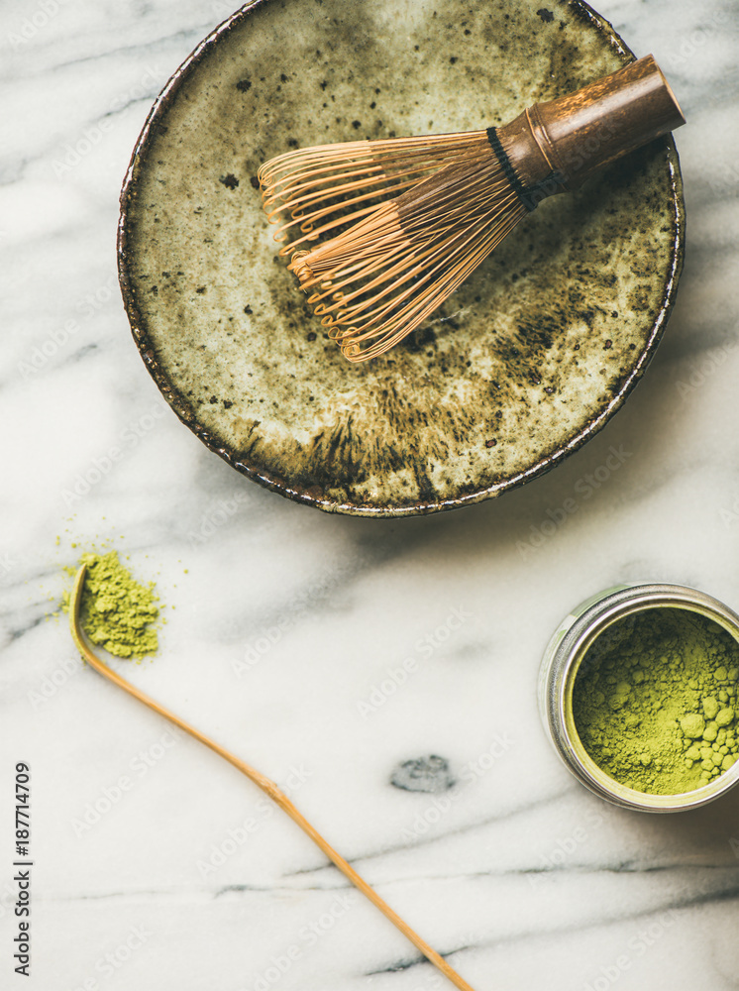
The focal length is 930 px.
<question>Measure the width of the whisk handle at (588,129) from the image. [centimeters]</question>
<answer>1.9 centimeters</answer>
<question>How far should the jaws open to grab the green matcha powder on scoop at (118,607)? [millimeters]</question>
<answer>24 millimeters</answer>
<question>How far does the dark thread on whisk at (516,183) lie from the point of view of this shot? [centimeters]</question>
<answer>23.3 centimeters</answer>
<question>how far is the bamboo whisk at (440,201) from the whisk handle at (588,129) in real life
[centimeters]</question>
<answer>3.9 centimeters</answer>
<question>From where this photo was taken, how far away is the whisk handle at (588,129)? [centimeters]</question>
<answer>22.4 centimeters</answer>
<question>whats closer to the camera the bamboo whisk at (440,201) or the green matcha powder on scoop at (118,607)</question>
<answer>the bamboo whisk</answer>
